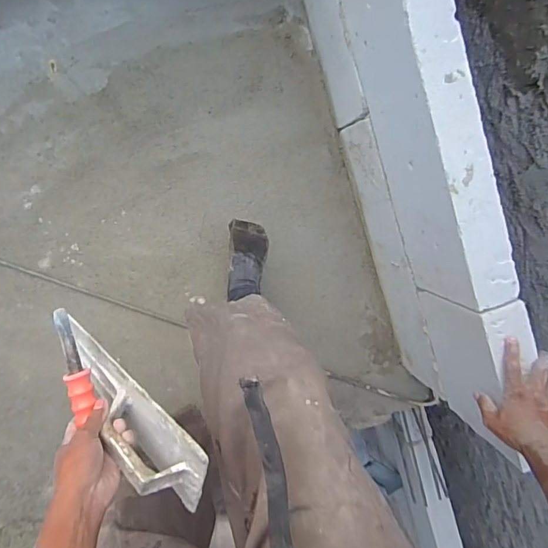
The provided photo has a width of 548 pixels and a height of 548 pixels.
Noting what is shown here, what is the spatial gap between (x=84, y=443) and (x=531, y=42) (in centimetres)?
115.8

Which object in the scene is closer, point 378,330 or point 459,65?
point 459,65

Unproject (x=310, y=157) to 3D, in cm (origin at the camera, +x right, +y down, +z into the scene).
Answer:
(8.5, -28.2, 103.0)

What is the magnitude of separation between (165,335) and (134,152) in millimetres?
441

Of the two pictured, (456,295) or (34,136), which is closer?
(456,295)

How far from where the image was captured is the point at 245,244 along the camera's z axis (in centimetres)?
92.8

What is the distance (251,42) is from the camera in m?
0.956

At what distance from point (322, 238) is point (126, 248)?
0.467 metres

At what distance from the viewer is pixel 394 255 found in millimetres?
947

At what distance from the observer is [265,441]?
0.495m

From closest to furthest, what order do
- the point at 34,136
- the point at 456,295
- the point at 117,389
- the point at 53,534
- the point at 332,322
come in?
1. the point at 53,534
2. the point at 117,389
3. the point at 456,295
4. the point at 34,136
5. the point at 332,322

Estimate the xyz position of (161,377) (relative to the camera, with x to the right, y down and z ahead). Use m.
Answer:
(-0.275, 0.243, 1.063)

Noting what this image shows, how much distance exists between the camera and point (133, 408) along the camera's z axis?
581mm

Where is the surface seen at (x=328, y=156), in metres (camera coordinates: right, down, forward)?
(0.128, -0.285, 1.039)

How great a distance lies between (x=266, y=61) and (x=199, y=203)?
14.44 inches

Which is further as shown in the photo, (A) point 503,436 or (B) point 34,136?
(B) point 34,136

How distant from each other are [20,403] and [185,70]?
0.879 meters

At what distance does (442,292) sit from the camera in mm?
804

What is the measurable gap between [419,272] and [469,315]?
0.141m

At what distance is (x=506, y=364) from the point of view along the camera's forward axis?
72.1cm

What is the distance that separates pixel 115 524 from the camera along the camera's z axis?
2.036 ft

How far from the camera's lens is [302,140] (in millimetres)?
1020

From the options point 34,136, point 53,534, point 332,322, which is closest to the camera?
point 53,534
